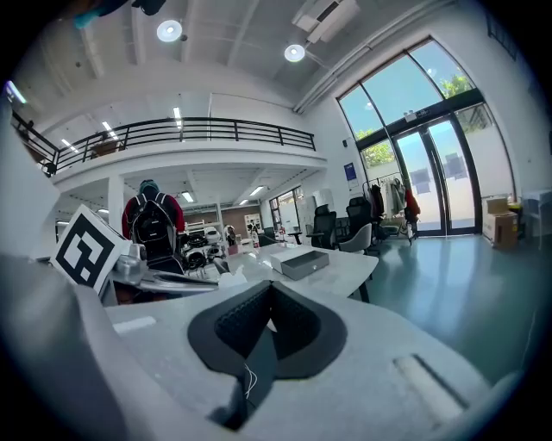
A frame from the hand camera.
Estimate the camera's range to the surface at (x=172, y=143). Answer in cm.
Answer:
186.4 cm
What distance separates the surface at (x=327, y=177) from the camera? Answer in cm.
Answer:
391.2 cm
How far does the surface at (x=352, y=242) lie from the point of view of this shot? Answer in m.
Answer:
1.266 m
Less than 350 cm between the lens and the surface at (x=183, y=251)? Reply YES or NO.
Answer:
YES
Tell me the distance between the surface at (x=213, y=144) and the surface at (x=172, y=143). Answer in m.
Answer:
0.805 m
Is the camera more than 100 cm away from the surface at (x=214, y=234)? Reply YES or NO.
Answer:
YES
